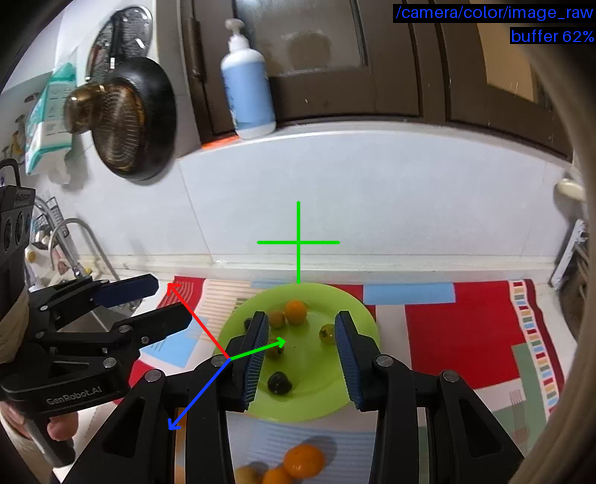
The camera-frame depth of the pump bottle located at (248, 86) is 22 cm.
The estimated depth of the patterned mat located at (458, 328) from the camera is 26 cm.
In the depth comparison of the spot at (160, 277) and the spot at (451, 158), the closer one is the spot at (451, 158).
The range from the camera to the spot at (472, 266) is 29 cm.
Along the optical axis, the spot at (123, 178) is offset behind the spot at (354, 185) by 5 cm.
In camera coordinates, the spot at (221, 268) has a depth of 39 cm.
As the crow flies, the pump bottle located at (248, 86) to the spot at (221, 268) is 30 cm.
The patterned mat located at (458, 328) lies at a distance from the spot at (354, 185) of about 25 cm.
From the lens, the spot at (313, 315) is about 32 cm away.
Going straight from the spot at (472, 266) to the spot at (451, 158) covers 18 cm.
